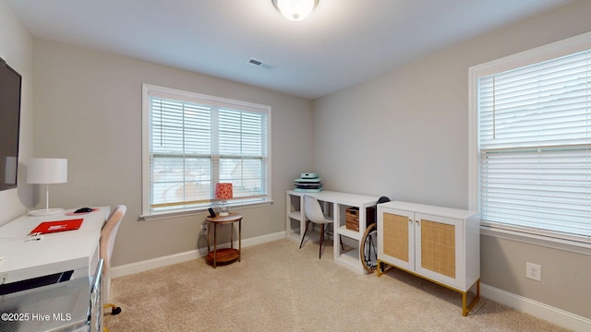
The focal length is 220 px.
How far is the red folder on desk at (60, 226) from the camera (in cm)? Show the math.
Endpoints: (32, 229), (82, 223)
Actual size ≈ 34.1 cm
Size in pixels = √((82 - 32)² + (229 - 223)²) = 50 px
Distance = focal length × actual size / size in pixels = 220 × 34.1 / 50 = 150.0 cm
